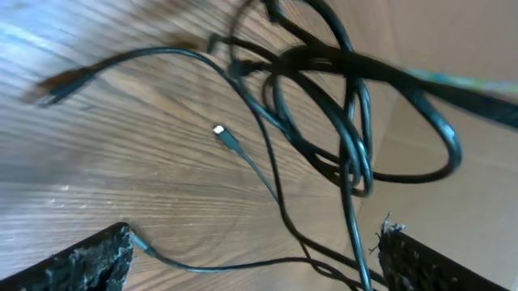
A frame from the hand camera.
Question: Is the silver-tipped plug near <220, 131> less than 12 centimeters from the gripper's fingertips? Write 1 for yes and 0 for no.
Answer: 0

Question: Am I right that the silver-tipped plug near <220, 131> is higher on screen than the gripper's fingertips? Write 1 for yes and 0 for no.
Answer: 1

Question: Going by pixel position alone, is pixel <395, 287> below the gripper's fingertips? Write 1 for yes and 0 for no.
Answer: 1

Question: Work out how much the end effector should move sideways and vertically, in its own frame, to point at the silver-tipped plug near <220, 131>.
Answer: left 4.0 centimeters; down 3.3 centimeters

